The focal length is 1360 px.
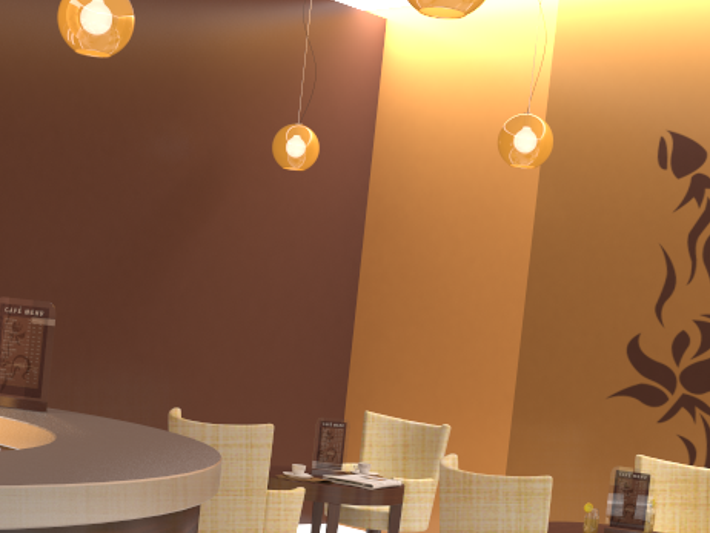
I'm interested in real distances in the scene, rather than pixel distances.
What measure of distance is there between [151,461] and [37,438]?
0.84 meters

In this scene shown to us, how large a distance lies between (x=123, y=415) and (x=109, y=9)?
12.0 feet

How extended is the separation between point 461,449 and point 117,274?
8.58 ft

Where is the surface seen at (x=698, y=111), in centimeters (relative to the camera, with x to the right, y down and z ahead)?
(203, -91, 822)

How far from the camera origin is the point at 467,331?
923 centimetres

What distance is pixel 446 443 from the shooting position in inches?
328

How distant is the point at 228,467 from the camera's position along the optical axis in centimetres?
677

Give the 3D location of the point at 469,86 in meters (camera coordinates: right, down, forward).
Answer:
(0.78, -1.22, 9.47)

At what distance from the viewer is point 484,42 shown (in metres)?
9.42

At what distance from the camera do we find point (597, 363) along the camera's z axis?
849 centimetres

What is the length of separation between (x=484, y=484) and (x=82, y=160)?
3552 mm

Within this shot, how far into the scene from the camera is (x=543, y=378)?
8.76 m

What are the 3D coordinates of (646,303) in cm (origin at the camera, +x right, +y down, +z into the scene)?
(176, 23, 830)

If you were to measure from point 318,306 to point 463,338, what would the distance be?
1108 millimetres

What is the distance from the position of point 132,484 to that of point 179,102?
5.56 metres

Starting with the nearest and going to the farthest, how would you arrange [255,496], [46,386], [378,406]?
[46,386] < [255,496] < [378,406]

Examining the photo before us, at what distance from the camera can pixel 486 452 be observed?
9.01 m

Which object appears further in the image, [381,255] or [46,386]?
[381,255]

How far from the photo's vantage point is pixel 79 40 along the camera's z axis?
5.33 meters

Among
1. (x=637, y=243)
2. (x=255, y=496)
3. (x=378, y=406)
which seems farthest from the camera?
(x=378, y=406)

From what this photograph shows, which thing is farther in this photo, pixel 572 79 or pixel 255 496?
pixel 572 79

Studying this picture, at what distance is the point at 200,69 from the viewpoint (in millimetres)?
8788

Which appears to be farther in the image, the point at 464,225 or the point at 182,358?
the point at 464,225
